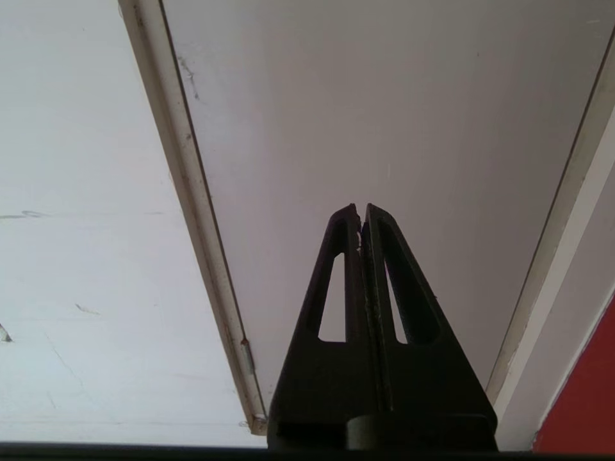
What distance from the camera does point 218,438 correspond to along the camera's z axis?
1.013 metres

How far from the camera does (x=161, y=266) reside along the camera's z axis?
66.7 centimetres

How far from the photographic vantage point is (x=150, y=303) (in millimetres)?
721

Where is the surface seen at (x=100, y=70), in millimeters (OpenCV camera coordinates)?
(-235, -183, 484)

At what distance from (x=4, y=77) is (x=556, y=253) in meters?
0.791

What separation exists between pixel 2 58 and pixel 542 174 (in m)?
0.688

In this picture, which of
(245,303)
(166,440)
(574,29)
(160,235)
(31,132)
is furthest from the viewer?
(166,440)

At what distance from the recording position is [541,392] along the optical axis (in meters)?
0.814

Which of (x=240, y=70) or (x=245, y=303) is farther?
(x=245, y=303)

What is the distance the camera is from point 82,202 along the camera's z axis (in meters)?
0.599

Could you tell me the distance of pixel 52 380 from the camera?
2.917ft

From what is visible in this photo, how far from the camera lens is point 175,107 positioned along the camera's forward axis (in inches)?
21.34

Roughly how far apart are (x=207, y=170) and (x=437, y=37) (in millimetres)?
344

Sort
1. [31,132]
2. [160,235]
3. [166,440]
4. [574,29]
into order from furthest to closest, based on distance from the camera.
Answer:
[166,440] → [160,235] → [31,132] → [574,29]

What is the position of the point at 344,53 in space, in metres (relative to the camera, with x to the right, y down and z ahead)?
(0.045, -0.208, 0.489)

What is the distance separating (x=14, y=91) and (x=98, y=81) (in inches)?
4.24

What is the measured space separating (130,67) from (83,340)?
0.550m

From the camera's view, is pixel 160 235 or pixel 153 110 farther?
pixel 160 235

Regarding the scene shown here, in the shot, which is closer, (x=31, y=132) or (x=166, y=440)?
(x=31, y=132)

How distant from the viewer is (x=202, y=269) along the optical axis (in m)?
0.678

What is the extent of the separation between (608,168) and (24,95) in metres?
0.731

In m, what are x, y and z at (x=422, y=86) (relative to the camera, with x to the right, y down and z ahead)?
(0.142, -0.176, 0.505)

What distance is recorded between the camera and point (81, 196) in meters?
0.593
